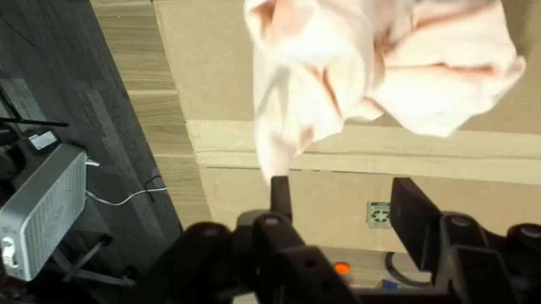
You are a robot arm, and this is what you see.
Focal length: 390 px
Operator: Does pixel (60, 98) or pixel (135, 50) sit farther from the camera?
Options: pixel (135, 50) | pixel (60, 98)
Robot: pixel (60, 98)
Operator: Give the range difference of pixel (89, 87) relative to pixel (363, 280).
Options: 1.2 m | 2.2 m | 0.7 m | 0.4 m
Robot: 0.7 m
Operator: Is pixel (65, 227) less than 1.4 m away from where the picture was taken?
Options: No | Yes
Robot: No
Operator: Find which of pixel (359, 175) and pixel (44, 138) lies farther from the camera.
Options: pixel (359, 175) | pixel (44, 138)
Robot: pixel (44, 138)
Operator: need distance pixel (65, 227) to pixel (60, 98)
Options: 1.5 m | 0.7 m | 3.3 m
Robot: 0.7 m
